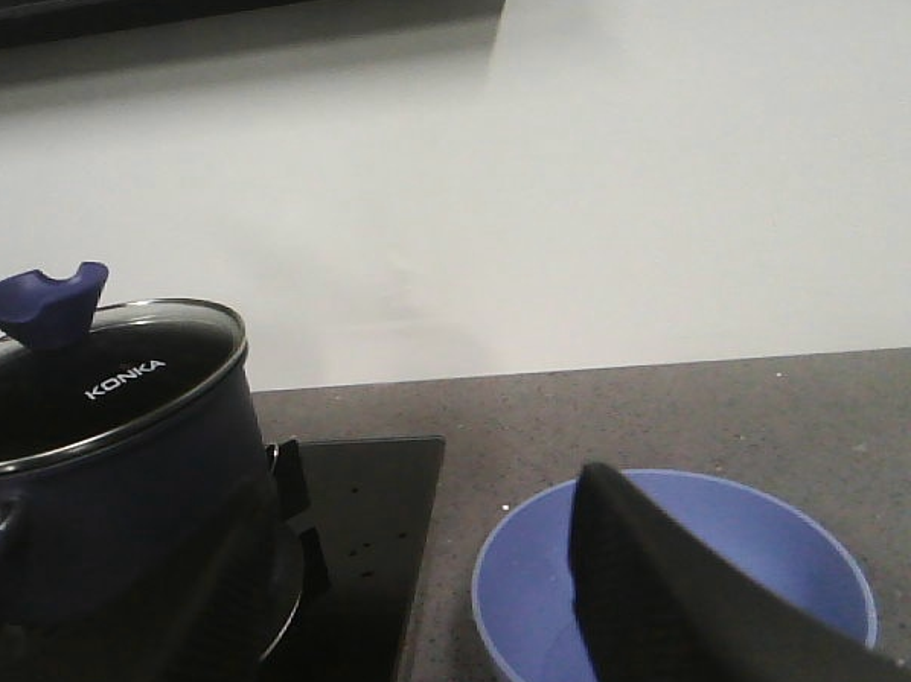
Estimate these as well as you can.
Operator: Starting from the centre of the picture, which direction leads away from the blue knob, left or right?
Robot: right
Operator: To place a caption next to the blue knob outside the gap between the blue knob and the gripper, should it sit to the left or right of the blue knob?
Robot: left
